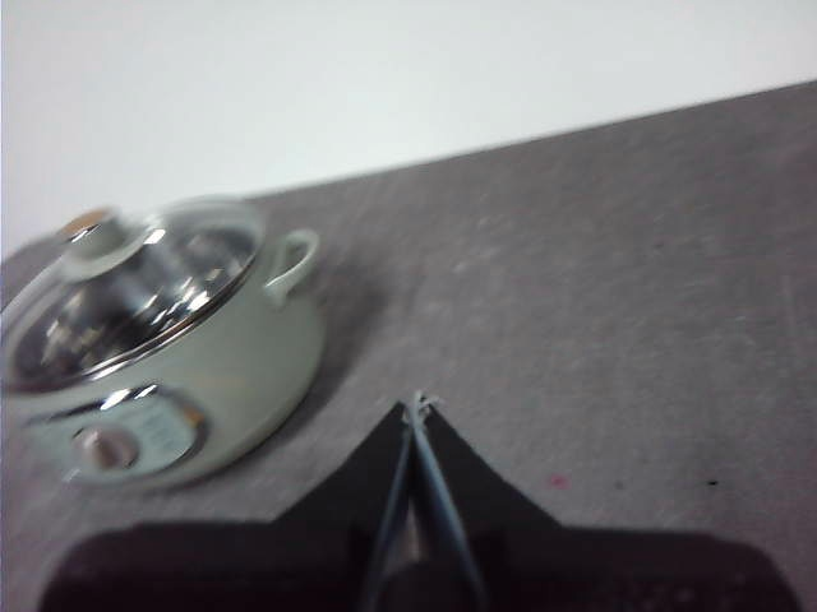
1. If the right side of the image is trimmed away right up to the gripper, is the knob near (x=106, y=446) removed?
No
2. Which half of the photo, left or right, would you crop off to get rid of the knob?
Left
